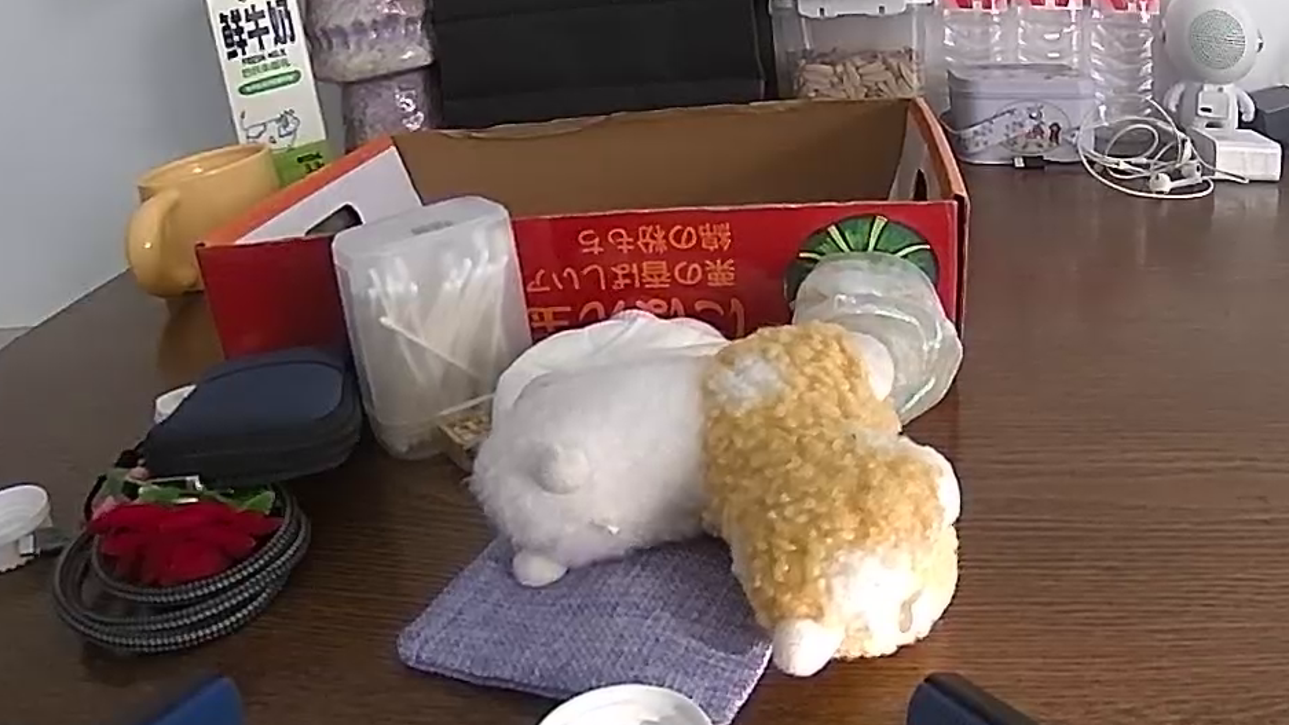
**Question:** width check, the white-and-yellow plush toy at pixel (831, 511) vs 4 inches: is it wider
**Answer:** No.

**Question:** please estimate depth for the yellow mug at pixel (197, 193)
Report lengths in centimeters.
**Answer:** Approx. 59.5 centimeters.

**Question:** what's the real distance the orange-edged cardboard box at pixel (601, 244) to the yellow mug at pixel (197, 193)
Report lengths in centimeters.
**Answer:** Approx. 33.3 centimeters.

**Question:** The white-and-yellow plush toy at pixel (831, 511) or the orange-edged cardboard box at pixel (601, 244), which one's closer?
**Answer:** The white-and-yellow plush toy.

